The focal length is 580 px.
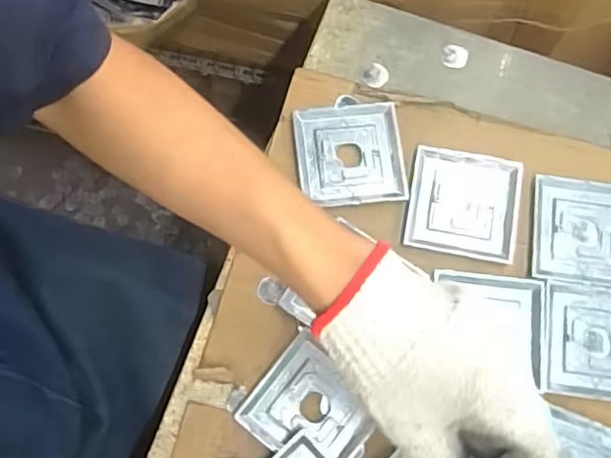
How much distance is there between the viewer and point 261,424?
444mm

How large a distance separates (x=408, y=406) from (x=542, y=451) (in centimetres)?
6.4

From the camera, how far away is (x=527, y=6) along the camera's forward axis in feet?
2.104

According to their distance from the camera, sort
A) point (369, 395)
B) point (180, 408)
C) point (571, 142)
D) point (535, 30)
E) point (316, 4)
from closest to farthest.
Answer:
1. point (369, 395)
2. point (180, 408)
3. point (571, 142)
4. point (316, 4)
5. point (535, 30)

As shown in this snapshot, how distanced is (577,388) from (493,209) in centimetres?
15.8

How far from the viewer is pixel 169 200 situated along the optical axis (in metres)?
0.344

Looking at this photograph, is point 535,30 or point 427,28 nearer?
point 427,28

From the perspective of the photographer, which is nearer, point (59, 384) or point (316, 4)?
point (59, 384)

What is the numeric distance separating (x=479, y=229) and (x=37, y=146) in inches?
38.55

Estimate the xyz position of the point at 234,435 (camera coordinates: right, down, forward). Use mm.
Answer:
(-55, 160, 442)

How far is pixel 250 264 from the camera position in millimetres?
480

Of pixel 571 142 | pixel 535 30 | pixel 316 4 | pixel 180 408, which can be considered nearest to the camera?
pixel 180 408

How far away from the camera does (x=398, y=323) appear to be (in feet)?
0.970

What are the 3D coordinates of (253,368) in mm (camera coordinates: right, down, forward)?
(-42, 111, 456)

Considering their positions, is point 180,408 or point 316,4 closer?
point 180,408

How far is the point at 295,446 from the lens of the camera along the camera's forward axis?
1.414ft

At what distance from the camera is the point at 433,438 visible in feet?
0.964

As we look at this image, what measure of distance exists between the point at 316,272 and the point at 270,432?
0.623ft

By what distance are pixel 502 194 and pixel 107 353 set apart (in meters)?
0.358

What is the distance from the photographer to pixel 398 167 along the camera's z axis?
0.507 meters

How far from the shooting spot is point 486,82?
538mm

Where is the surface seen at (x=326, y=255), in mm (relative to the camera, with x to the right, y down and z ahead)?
(11, 14, 313)

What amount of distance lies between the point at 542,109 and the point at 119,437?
1.530 ft
